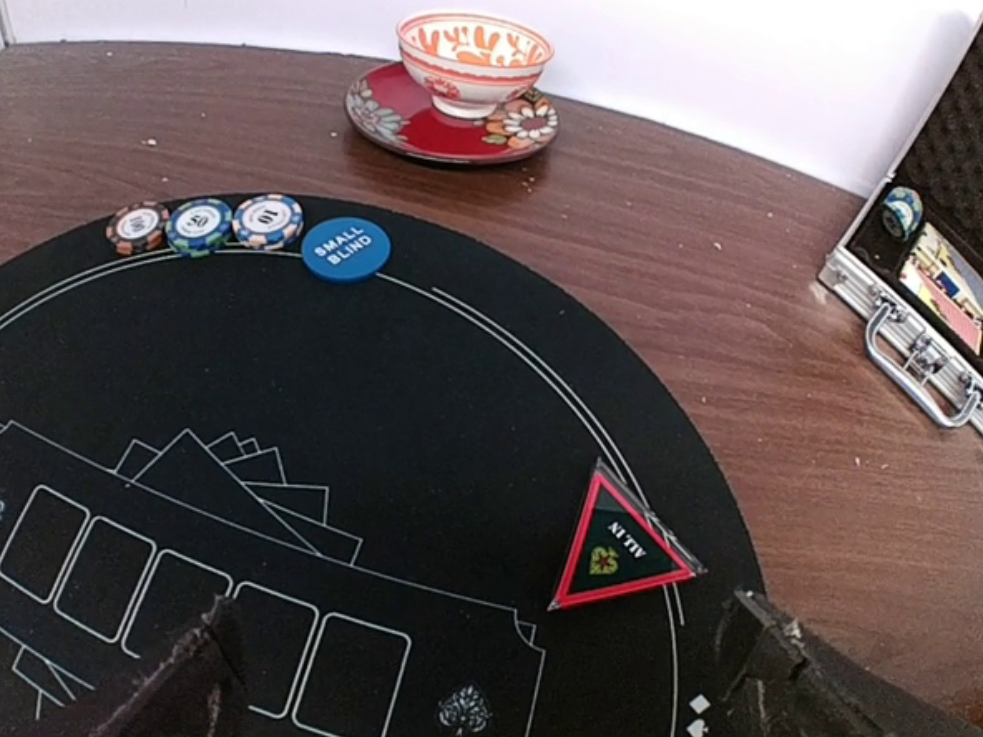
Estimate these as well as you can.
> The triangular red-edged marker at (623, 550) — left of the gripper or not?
No.
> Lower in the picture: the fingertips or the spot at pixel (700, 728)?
In the picture, the spot at pixel (700, 728) appears lower than the fingertips.
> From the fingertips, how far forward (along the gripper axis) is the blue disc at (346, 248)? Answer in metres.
0.229 metres forward.
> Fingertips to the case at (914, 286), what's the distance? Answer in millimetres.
429 millimetres from the fingertips.
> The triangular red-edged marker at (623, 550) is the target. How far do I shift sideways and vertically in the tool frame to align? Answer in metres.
Move the gripper 0.058 metres right and 0.079 metres down.
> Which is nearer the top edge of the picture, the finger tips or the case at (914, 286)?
The case at (914, 286) is closer to the top edge than the finger tips.
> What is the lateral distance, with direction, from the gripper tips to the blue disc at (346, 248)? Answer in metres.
About 0.074 metres left.
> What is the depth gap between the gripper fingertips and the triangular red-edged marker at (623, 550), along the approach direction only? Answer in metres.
0.100 metres.
